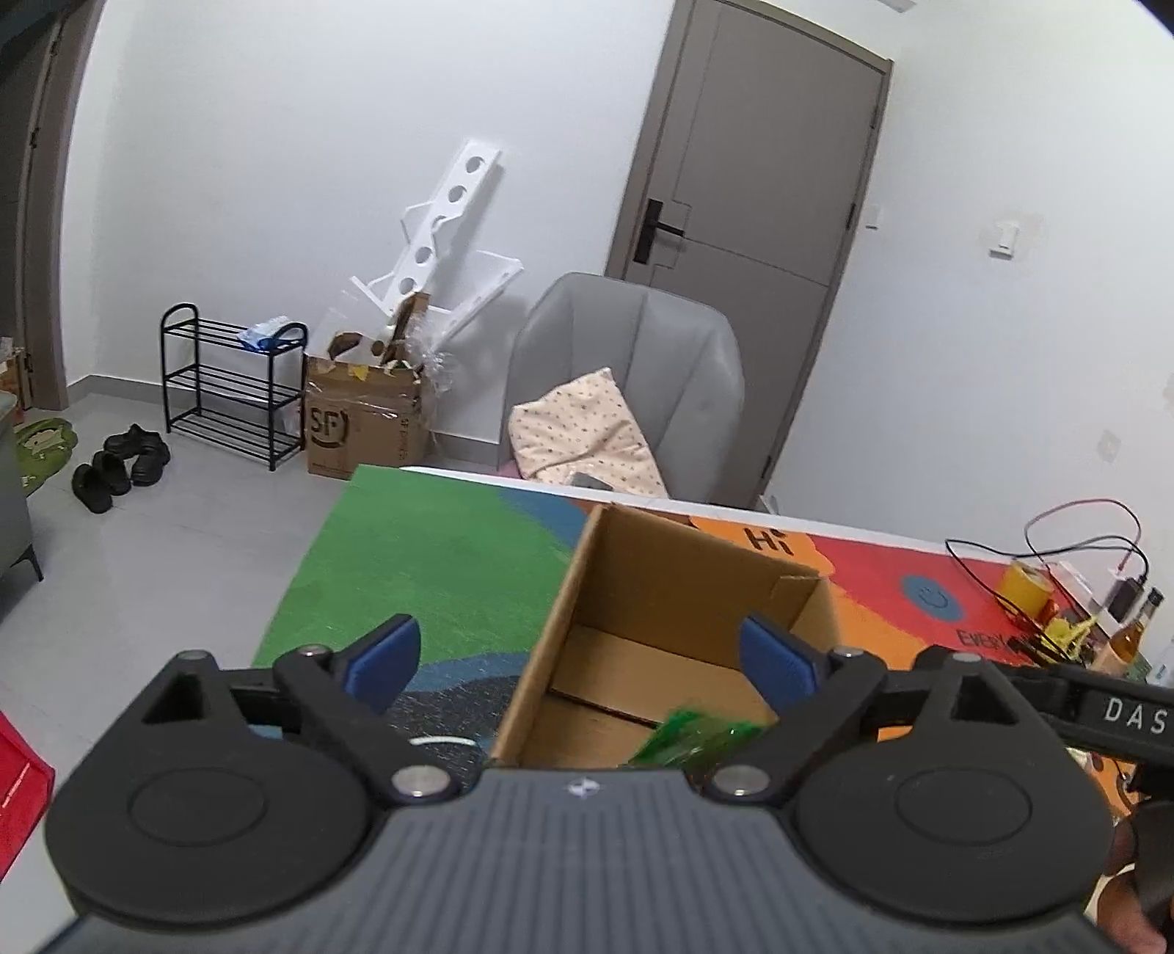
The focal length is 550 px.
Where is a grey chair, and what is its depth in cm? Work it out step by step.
Pixel: (632, 366)
Opposite edges: (509, 363), (741, 407)
Size in pixels = sqrt((741 - 509)^2 + (407 - 363)^2) = 236 px
Physical size: about 46.5 cm
Depth = focal length * physical size / size in pixels = 550 * 46.5 / 236 = 108.4 cm
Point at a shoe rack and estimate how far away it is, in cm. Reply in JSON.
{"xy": [228, 381], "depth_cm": 188.6}
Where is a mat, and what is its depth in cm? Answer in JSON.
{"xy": [434, 558], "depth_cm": 42.5}
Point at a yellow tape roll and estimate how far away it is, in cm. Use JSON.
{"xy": [1028, 584], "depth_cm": 53.5}
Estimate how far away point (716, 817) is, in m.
0.053
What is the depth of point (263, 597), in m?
1.261
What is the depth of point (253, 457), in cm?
181.1
